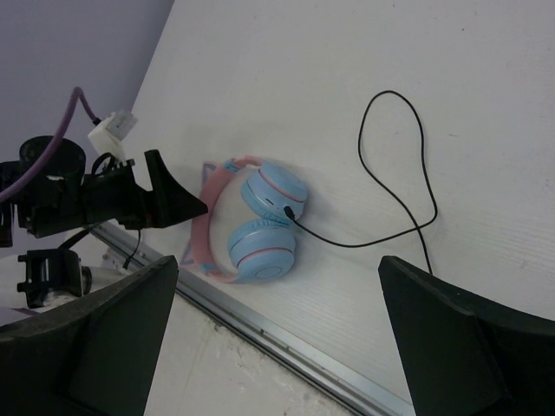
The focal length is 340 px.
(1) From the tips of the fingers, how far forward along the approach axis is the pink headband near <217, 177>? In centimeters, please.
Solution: 30.6 cm.
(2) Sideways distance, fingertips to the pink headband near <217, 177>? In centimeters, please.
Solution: 9.4 cm to the left.
